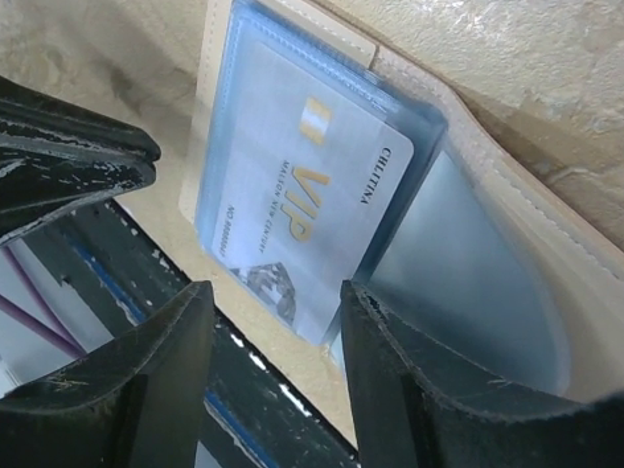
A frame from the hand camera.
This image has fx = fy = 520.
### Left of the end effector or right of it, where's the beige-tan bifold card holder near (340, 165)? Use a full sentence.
Compared with the jaws, the beige-tan bifold card holder near (340, 165) is off to the right.

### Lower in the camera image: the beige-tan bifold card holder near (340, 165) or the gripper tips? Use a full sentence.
The gripper tips are lower in the camera image.

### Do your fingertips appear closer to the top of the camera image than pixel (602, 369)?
Yes.

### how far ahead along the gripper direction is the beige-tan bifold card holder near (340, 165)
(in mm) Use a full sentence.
Projected onto the approach axis, the distance from the fingertips to the beige-tan bifold card holder near (340, 165) comes to 17 millimeters.

